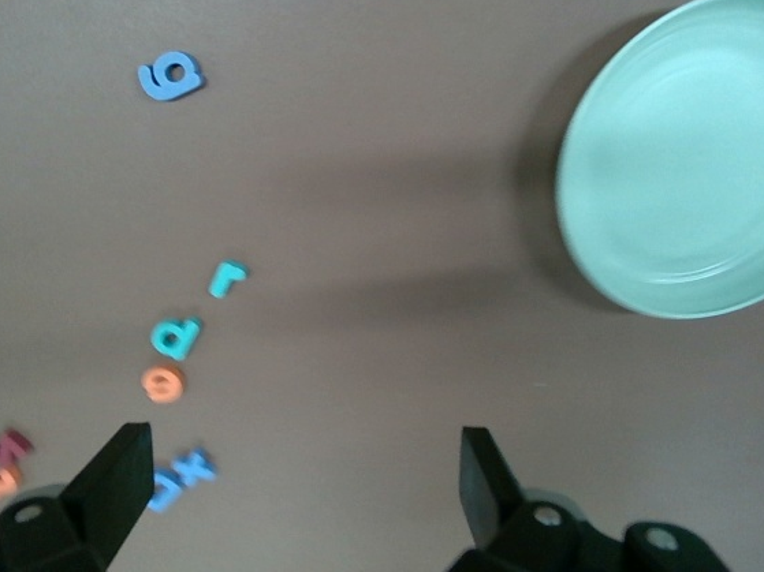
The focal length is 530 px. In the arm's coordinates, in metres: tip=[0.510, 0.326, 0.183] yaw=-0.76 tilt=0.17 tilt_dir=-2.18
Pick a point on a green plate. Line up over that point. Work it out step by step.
Green plate: pixel (669, 182)
Where the gripper would land: (319, 254)
Offset right in the image ≈ 0.224 m
Offset up in the image ≈ 0.047 m
Image right, in the arm's axes = (cos(yaw), sin(yaw)) = (cos(-0.76), sin(-0.76)) = (0.725, -0.689)
Image up, in the arm's axes = (-sin(yaw), cos(yaw)) = (0.689, 0.725)
Move = offset right × image right + offset up × image up = 0.224 × (0.725, -0.689) + 0.047 × (0.689, 0.725) = (0.195, -0.120) m
Target = tip + move = (0.510, 0.326) + (0.195, -0.120) = (0.705, 0.206) m
Distance to move = √(0.195² + (-0.120)²) = 0.229 m
Lined up before moving (within 0.02 m)? 0.229 ≥ 0.02, so no
